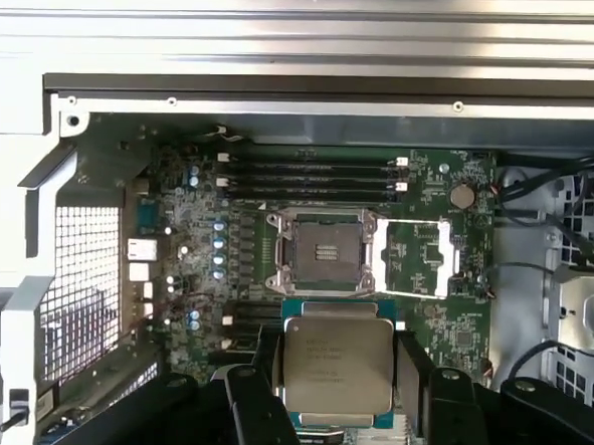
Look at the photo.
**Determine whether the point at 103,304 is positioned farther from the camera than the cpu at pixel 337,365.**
Yes.

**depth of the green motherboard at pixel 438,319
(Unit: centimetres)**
33.8

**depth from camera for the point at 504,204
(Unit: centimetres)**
34.7

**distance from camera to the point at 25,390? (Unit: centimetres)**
20.3

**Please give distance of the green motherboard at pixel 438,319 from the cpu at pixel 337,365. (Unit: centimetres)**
21.4

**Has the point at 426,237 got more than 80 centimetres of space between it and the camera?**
No.

